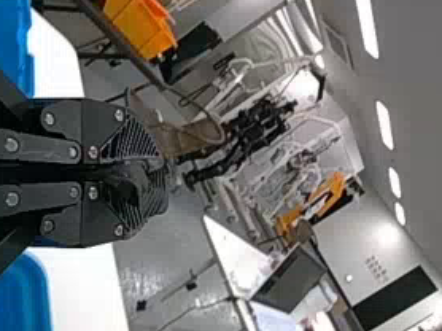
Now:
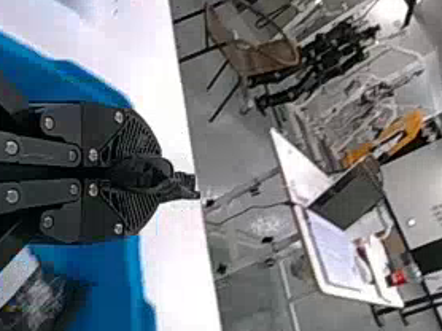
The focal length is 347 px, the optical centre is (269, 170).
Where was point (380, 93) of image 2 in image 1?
[304, 159]
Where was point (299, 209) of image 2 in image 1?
[242, 303]
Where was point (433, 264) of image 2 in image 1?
[375, 319]
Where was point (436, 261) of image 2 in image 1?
[377, 315]
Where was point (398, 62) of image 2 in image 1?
[316, 130]
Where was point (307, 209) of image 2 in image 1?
[250, 300]
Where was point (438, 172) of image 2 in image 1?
[365, 226]
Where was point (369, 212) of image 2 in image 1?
[313, 289]
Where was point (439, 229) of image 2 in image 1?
[375, 282]
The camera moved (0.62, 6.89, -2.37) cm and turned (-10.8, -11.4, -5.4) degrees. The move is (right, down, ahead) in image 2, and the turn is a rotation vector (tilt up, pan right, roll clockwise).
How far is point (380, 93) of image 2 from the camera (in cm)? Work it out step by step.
Same point in image 1: (304, 159)
Lens distortion: small
Corrected for the turn = (304, 159) rotated by (10.8, 11.4, 5.4) degrees = (382, 97)
Shift in y = 97 - 93 = 4 px, too small to triangulate
Depth: about 424.9 cm
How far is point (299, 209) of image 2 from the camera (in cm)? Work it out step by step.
Same point in image 1: (242, 303)
Lens distortion: small
Corrected for the turn = (242, 303) rotated by (10.8, 11.4, 5.4) degrees = (302, 233)
Shift in y = 233 - 209 = 24 px
Pixels from centre = 233 - 170 = 63 px
Depth = (focal length * move down - pixels from centre * move ahead) / shift = (347 * 6.89 - 63 * (-2.37)) / 24 = (2390.83 - (-149.31)) / 24 = 2540.14 / 24 = 105.8 cm
